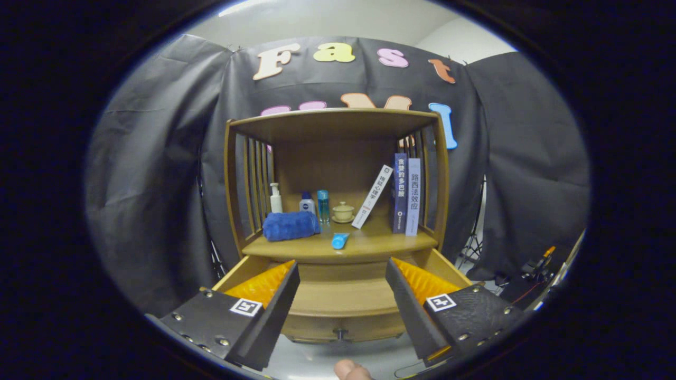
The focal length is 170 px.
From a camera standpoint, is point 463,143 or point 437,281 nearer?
point 437,281

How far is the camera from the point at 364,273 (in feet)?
1.568

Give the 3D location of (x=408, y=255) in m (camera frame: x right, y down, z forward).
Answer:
(0.231, 0.234, 0.542)

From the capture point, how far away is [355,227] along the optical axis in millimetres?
601

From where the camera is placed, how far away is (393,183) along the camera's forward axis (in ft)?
1.759

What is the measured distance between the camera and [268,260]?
19.18 inches

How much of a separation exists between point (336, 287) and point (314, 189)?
45.7 centimetres

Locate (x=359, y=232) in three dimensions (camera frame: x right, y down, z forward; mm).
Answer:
(56, 130, 546)

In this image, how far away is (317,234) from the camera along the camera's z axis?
21.22 inches

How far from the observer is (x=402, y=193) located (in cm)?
48.7

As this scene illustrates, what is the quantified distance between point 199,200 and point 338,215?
65.6cm

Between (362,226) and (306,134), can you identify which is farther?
(362,226)

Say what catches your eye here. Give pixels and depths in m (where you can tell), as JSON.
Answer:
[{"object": "pulled-out drawer", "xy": [343, 297]}, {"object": "lidded cup", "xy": [343, 212], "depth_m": 0.632}, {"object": "rolled blue towel", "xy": [291, 225], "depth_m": 0.487}, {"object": "small blue tube", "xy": [339, 240], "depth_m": 0.428}, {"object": "wooden cabinet", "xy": [338, 185], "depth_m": 0.724}, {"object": "countertop", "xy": [369, 244], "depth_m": 0.452}]

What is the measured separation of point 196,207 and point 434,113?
3.288ft

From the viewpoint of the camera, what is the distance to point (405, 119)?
0.402 m

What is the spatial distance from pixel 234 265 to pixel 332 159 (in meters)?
0.789

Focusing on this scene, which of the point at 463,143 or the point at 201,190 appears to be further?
the point at 463,143

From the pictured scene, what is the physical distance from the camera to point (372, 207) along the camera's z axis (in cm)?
56.1
